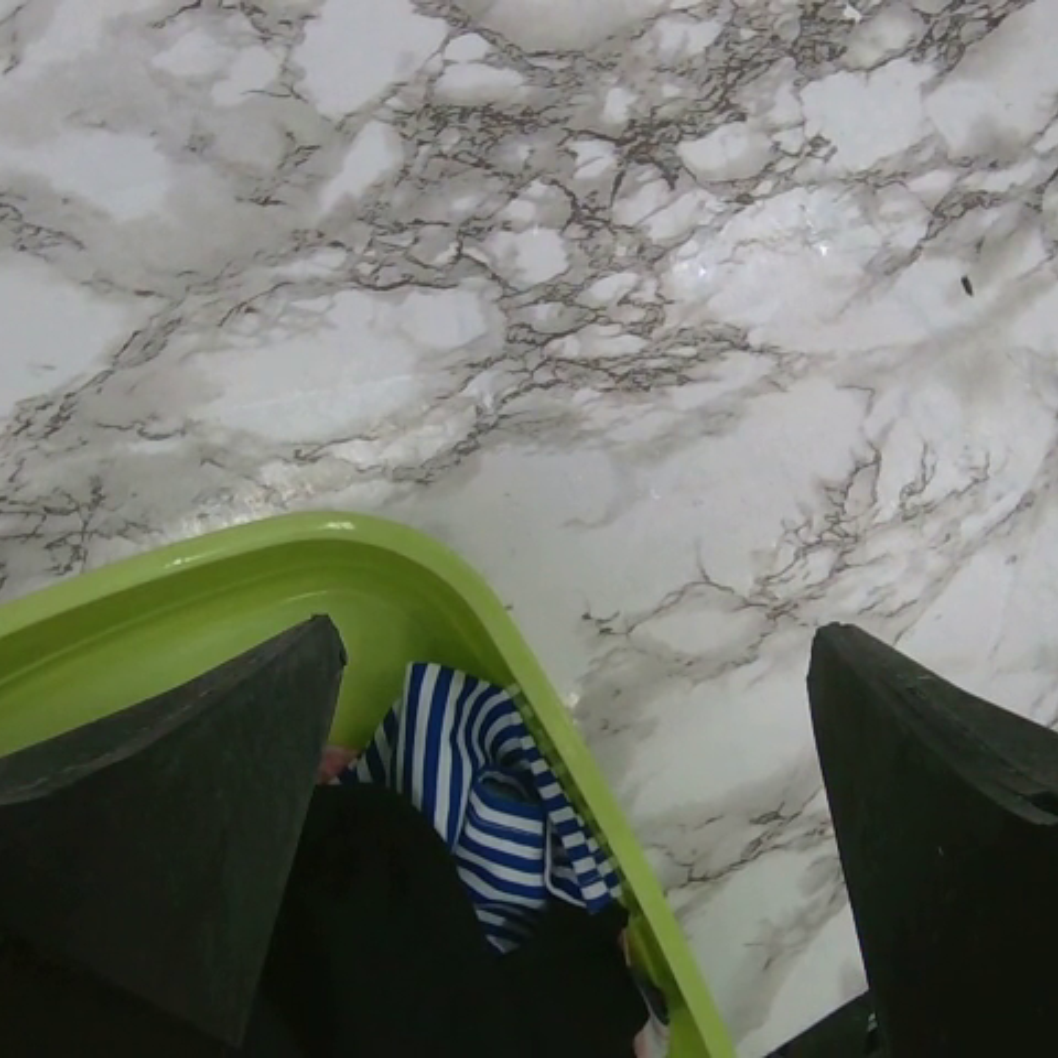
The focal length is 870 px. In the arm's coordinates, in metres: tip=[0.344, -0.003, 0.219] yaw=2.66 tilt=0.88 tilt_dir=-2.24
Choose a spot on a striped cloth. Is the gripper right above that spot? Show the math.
Striped cloth: at (455, 748)
Where the gripper would land: (491, 582)
Offset right in the picture: about -0.016 m
Offset up in the picture: about -0.055 m
Picture right, in the arm's axes = (cos(yaw), sin(yaw)) = (cos(2.66), sin(2.66)) = (-0.886, 0.463)
Picture up, in the arm's axes = (-sin(yaw), cos(yaw)) = (-0.463, -0.886)
Move = offset right * picture right + offset up * picture up = -0.016 * (-0.886, 0.463) + (-0.055) * (-0.463, -0.886) = (0.040, 0.041) m
Goal = tip + move = (0.344, -0.003) + (0.040, 0.041) = (0.384, 0.038) m
Distance to move = sqrt(0.040^2 + 0.041^2) = 0.057 m
Lined up (within 0.02 m)? 0.057 >= 0.02, so no
